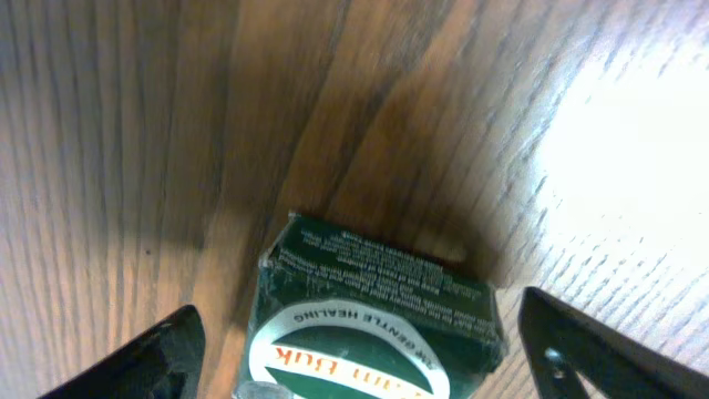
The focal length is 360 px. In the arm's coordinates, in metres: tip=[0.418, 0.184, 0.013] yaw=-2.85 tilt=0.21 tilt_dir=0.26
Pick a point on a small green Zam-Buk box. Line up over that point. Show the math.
Small green Zam-Buk box: pixel (374, 327)
Going straight down, the gripper lands at: (350, 329)
Error right in the picture ≈ 0.007 m
Error up in the picture ≈ 0.007 m
Picture right, in the arm's axes = (cos(yaw), sin(yaw)) = (cos(-2.85), sin(-2.85)) = (-0.958, -0.287)
Picture up, in the arm's axes = (-sin(yaw), cos(yaw)) = (0.287, -0.958)
Move = error right × picture right + error up × picture up = 0.007 × (-0.958, -0.287) + 0.007 × (0.287, -0.958) = (-0.005, -0.009) m
New position = tip + move = (0.418, 0.184) + (-0.005, -0.009) = (0.413, 0.175) m
Distance to move = √((-0.005)² + (-0.009)²) = 0.010 m
Lined up before moving (within 0.02 m)? 0.010 < 0.02, so yes
